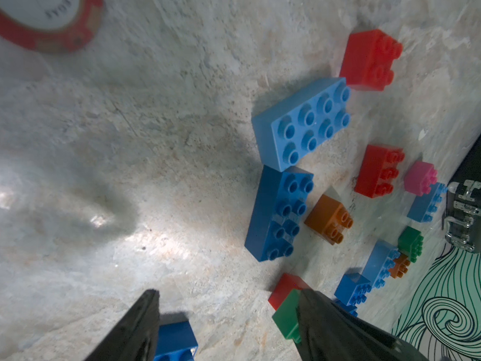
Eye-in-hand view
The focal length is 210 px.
**In image terms, is the red brick at (284, 288) left of the end effector?**
no

**How should I move — left/right, up/down — so the gripper aims at the dark blue brick at (176, 339) in millimeters? A rough figure will do.**
36 mm to the left; 69 mm down

**Looking at this frame, should the TCP go left to align with the red-rimmed round disc at (30, 16)?**
yes

**how far forward along the approach axis is the orange square at (328, 218) relative to the finger tips
Measure in millimeters. A rough figure will do.**
89 mm

**Distance from the jaw tips to the dark blue brick at (176, 339) along the approach axis in millimeters? A rough figure will do.**
19 mm

**vertical gripper-frame offset to the red-rimmed round disc at (30, 16) in millimeters? A rough figure will do.**
102 mm up

**How far do I shift left or right to line up with the orange square at (328, 218) in millimeters? A rough figure will do.**
89 mm to the right

**The red brick at (284, 288): how far in front of the fingers, along the direction the hand points in millimeters? A rough figure will do.**
74 mm

